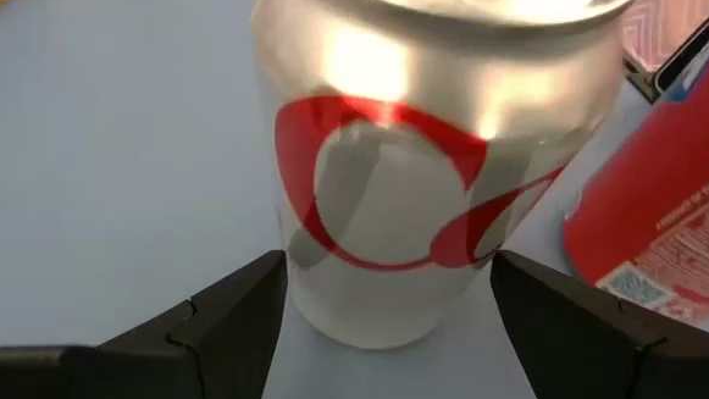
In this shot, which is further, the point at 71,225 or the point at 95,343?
the point at 71,225

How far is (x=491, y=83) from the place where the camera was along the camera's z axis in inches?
2.47

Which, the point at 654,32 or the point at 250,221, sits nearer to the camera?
the point at 250,221

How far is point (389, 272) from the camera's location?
0.308 ft

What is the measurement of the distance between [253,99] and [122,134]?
63mm

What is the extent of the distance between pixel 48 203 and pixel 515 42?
18.0 centimetres

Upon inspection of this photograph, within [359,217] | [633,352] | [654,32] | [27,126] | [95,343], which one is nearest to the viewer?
[633,352]

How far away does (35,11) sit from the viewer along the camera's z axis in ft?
0.735

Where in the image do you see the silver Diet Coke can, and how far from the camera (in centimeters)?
(422, 159), 6.6 centimeters

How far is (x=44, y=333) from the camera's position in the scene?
131 millimetres

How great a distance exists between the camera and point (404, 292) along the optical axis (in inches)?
4.05

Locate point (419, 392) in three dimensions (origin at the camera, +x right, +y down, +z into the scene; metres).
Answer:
(0.022, 0.066, 0.134)

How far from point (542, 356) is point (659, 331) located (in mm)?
26

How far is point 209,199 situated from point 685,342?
157 mm

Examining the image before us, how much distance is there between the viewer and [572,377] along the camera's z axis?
0.073 m

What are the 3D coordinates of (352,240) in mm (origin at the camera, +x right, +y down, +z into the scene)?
(-1, 9, 87)

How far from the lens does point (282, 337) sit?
139 mm

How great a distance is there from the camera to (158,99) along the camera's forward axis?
0.196m
